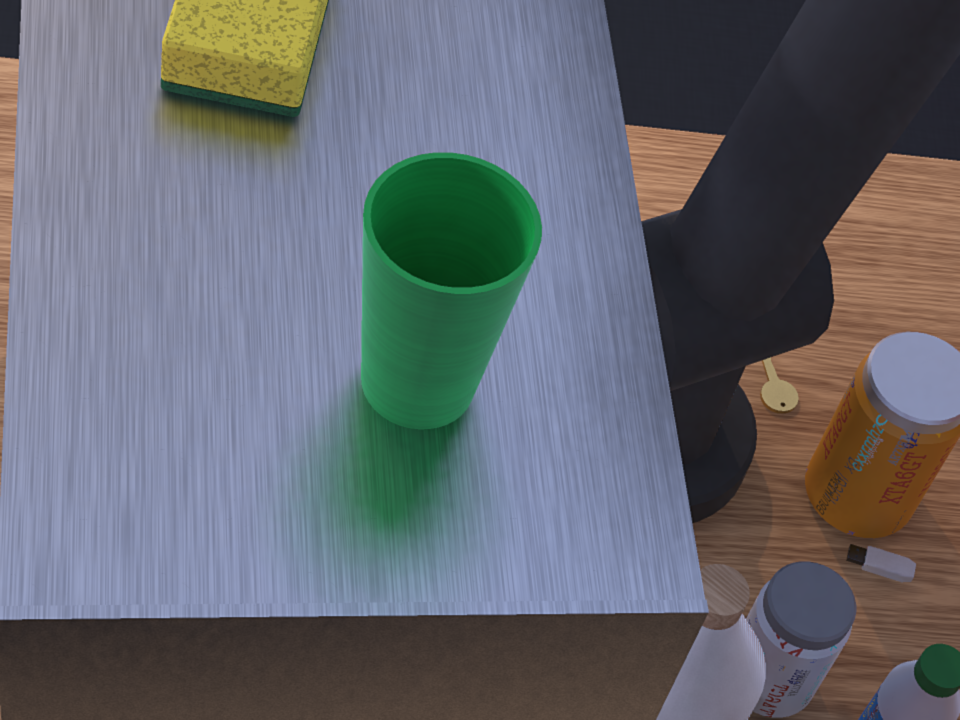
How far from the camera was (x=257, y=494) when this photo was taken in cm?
90.9

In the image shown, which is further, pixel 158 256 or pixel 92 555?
pixel 158 256

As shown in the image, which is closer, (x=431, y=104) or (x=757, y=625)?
(x=431, y=104)

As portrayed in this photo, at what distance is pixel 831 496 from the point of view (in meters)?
1.479

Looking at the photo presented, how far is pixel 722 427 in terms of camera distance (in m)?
1.497

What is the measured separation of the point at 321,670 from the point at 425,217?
200 millimetres

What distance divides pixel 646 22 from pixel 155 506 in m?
1.921

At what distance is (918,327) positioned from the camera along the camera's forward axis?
1621 millimetres

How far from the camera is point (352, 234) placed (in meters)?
0.998

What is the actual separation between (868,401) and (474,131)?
1.524 ft

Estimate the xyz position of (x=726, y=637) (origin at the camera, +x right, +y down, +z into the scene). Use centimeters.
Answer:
(12.8, 14.4, 111.0)

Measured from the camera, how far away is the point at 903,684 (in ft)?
4.298

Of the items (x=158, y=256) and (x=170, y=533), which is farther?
(x=158, y=256)

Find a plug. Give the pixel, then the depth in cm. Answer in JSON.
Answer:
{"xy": [882, 563], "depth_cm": 148.1}

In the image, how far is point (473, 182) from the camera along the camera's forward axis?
891 millimetres

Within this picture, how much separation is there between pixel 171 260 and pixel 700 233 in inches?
16.03

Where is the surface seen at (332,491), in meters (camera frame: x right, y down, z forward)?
(-0.063, 0.056, 0.916)

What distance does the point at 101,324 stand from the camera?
948 mm
